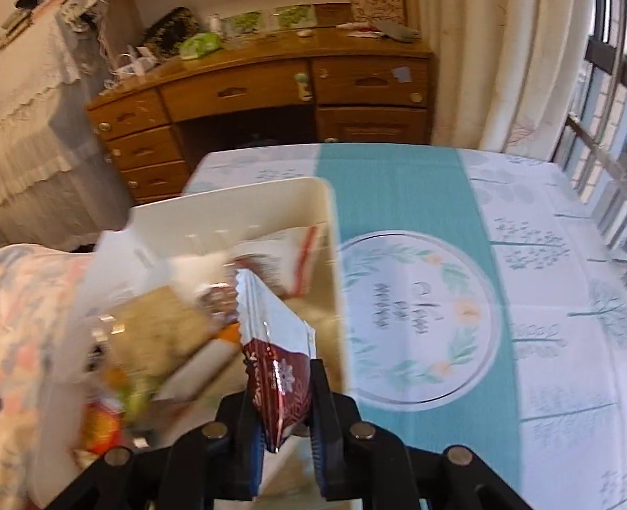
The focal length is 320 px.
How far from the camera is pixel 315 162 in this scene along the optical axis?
1.576 feet

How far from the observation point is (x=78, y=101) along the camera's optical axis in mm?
910

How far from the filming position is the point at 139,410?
179 millimetres

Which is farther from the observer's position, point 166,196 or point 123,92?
point 166,196

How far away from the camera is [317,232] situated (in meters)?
0.32

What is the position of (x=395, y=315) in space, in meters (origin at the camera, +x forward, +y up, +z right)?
(0.298, -0.057, 0.079)

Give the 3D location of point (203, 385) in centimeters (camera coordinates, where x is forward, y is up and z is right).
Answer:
(18.0, -8.1, -6.8)

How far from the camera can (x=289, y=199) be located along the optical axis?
1.051 feet

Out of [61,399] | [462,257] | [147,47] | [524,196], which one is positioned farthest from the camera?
[147,47]

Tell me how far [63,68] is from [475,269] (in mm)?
1443

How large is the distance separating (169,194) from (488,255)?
1207 mm

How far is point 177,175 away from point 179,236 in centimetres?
90.9

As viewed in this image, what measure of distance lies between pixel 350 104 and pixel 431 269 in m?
0.71

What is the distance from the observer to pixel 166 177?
1.14 metres

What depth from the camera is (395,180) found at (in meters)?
0.43

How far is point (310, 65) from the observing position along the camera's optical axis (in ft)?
2.59

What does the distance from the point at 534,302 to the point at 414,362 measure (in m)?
0.16

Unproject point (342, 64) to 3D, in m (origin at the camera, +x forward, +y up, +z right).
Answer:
(0.776, 0.530, 0.089)

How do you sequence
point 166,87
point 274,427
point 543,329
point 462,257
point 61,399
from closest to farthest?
point 274,427 → point 61,399 → point 543,329 → point 462,257 → point 166,87

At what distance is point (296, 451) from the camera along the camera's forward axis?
0.16 metres

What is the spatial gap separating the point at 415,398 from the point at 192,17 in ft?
5.03

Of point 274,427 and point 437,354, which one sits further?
point 437,354
